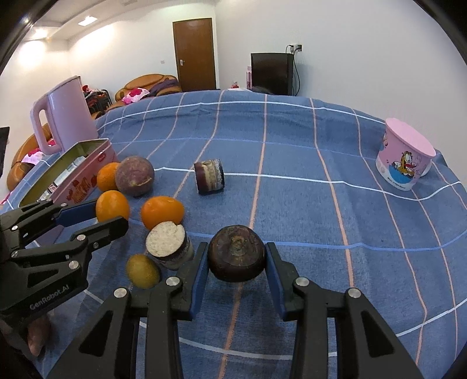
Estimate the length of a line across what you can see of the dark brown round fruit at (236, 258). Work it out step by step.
True size ≈ 3.7 cm
Edge pixels: (236, 224), (236, 282)
Size in the image = 282 - 224 = 58 px
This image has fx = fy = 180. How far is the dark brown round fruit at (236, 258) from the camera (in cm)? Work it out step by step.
Depth = focal length * true size / size in the image = 180 * 3.7 / 58 = 11.5 cm
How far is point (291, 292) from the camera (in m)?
0.069
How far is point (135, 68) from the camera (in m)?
2.589
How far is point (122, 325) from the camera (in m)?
0.043
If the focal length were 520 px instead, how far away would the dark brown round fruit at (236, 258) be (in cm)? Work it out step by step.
Depth = focal length * true size / size in the image = 520 * 3.7 / 58 = 33.2 cm
